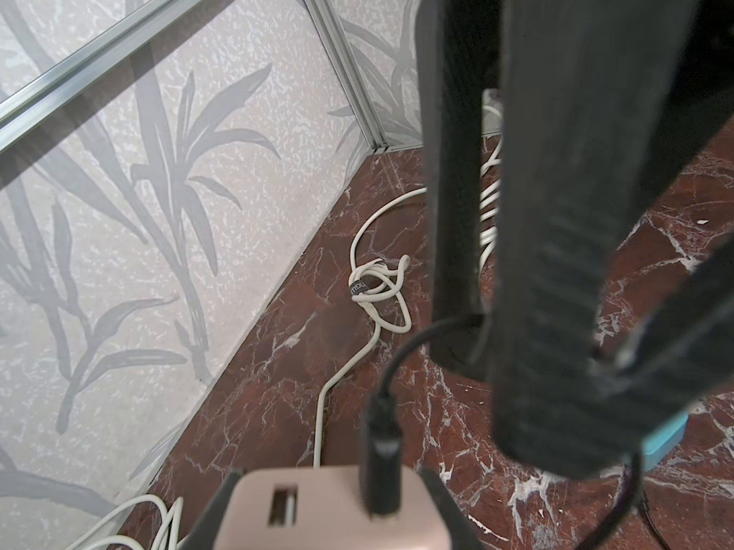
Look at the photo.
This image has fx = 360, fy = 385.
1. When you look at this picture and think about how far things are from the camera, which would you say is nearer, point [314, 330] or point [467, 104]?
Point [467, 104]
2. Please report the distance between the lens and point [166, 291].
Approximately 513 millimetres
3. If I drew a straight line from point [314, 330] to point [98, 153], how long would it be?
Approximately 360 millimetres
4. Which of point [654, 223] and point [146, 444] is at the greater distance from the camera?
Point [146, 444]
